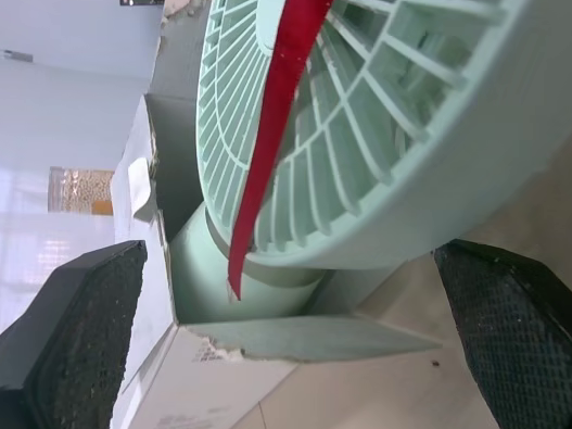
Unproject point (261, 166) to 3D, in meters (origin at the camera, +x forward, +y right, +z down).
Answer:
(0.097, -0.006, -0.011)

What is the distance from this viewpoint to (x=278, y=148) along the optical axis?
9.4 centimetres

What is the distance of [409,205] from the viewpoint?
6.8cm

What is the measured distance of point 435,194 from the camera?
6.6 cm

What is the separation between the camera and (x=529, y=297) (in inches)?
2.66

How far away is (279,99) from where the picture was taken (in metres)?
0.09

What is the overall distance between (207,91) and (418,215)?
11.2cm

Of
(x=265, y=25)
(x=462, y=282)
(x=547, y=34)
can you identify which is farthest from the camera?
(x=265, y=25)

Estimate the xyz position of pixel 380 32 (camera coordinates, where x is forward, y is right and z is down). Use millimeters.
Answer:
(72, 16, -30)

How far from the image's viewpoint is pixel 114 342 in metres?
0.07

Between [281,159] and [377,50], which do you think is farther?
[281,159]

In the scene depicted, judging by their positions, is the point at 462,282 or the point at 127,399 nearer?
the point at 462,282

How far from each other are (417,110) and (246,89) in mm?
83

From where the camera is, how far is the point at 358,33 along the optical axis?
79 millimetres

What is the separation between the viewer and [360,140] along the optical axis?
71 mm

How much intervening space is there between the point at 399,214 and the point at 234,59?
99 millimetres

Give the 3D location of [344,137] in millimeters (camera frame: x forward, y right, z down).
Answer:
(76, 10, -14)

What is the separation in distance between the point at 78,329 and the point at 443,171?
2.32 inches

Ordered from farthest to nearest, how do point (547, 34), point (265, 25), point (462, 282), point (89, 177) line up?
1. point (89, 177)
2. point (265, 25)
3. point (462, 282)
4. point (547, 34)

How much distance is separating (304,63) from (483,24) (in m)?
0.04

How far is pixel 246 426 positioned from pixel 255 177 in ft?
0.87

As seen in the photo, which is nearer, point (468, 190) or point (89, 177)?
point (468, 190)

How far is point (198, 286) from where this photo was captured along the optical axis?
184 millimetres
